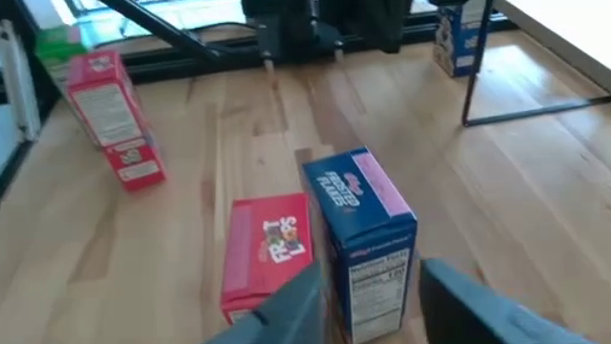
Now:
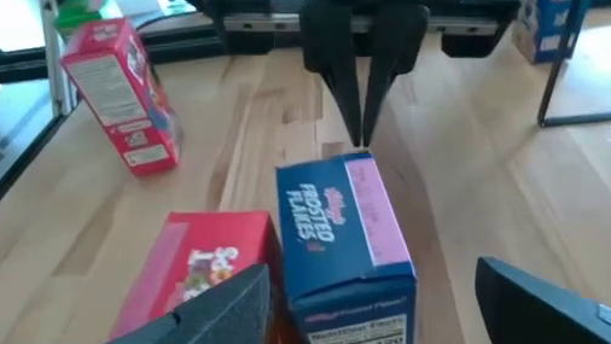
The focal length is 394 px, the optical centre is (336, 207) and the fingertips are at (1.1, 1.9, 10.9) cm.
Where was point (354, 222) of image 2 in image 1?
[370, 192]
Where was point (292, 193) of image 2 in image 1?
[321, 179]
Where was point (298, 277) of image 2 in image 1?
[343, 228]
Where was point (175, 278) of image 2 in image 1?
[258, 239]
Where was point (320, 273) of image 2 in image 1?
[357, 224]
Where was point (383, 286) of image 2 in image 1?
[397, 228]
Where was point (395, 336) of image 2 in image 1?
[400, 267]
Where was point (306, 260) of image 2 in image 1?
[344, 218]
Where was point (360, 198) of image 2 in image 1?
[369, 177]
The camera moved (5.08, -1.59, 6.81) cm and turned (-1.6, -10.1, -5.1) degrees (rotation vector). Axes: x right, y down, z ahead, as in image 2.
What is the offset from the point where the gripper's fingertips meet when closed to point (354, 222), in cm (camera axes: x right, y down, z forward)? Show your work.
Same point in image 1: (370, 192)
Lens distortion: small
Corrected for the turn = (370, 192) rotated by (1.6, 10.1, 5.1) degrees = (444, 187)
Parallax in x = 444 - 354 = 90 px
Pixels from centre = 444 - 336 = 108 px
Depth = (focal length * move right - pixels from centre * move ahead) / parallax = (394 * 5.08 - 108 * 6.81) / 90 = (2001.52 - 735.48) / 90 = 1266.04 / 90 = 14.1 cm
Right of the camera = (x - centre x) * depth / focal length = (354 - 336) * 14.1 / 394 = 0.6 cm
Down from the camera = (y - centre y) * depth / focal length = (222 - 207) * 14.1 / 394 = 0.5 cm
From the fingertips = (right, down, depth) - fingertips = (0.6, 0.5, 14.1) - (1.1, 1.9, 10.9) = (-0.5, -1.4, 3.2) cm
Is that point where the fingertips would close? no
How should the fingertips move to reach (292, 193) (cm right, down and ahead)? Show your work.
Same point in image 1: (321, 179)
Lens distortion: small
Corrected for the turn = (321, 179) rotated by (1.6, 10.1, 5.1) degrees = (394, 169)
Parallax in x = 394 - 292 = 102 px
Pixels from centre = 394 - 336 = 58 px
Depth = (focal length * move right - pixels from centre * move ahead) / parallax = (394 * 5.08 - 58 * 6.81) / 102 = (2001.52 - 394.98) / 102 = 1606.54 / 102 = 15.8 cm
Right of the camera = (x - centre x) * depth / focal length = (292 - 336) * 15.8 / 394 = -1.8 cm
Down from the camera = (y - centre y) * depth / focal length = (193 - 207) * 15.8 / 394 = -0.6 cm
From the fingertips = (right, down, depth) - fingertips = (-1.8, -0.6, 15.8) - (1.1, 1.9, 10.9) = (-2.9, -2.5, 4.9) cm
Is that point where the fingertips would close? no
